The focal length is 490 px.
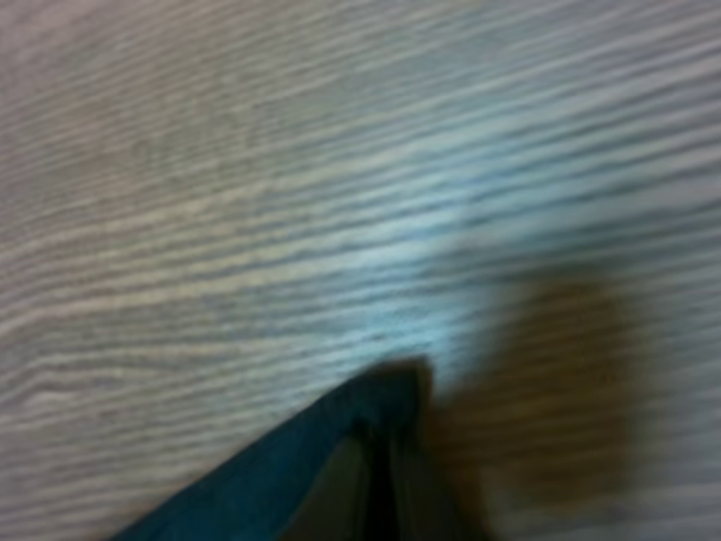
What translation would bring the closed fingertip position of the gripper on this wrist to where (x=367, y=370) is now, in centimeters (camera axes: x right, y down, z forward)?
(-0.2, -1.1, 1.9)

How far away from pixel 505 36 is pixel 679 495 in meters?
0.105

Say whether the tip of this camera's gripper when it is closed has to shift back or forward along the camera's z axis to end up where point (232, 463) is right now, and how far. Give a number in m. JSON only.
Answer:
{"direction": "forward", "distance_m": 0.027}

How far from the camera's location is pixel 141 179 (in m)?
0.135

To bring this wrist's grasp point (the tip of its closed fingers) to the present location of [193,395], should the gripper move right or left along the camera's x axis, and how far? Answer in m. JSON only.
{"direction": "left", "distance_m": 0.047}

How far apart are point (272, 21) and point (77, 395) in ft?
0.373

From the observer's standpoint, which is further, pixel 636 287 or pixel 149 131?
pixel 149 131

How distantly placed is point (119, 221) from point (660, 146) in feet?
0.443

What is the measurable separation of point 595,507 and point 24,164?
175 millimetres

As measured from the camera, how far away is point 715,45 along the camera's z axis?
0.321ft

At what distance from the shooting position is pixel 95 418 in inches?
5.29

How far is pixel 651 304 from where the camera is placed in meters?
0.098

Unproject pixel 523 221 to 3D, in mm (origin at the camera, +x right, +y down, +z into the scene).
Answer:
(36, -11, 106)

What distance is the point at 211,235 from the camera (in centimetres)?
12.8

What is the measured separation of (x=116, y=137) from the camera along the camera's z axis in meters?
0.138

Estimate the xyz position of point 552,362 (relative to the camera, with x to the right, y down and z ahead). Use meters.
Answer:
(0.041, 0.020, 0.103)

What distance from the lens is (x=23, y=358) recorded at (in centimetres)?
14.2

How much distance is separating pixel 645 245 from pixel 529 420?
1.75 inches

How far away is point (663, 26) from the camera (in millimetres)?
101

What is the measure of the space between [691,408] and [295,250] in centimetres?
9.3

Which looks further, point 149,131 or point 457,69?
point 149,131

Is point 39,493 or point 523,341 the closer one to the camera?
point 523,341

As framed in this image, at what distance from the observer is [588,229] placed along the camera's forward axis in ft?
0.337

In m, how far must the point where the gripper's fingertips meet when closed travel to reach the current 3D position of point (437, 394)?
0.021

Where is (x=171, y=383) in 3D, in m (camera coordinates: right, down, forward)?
(-0.049, 0.029, 0.128)
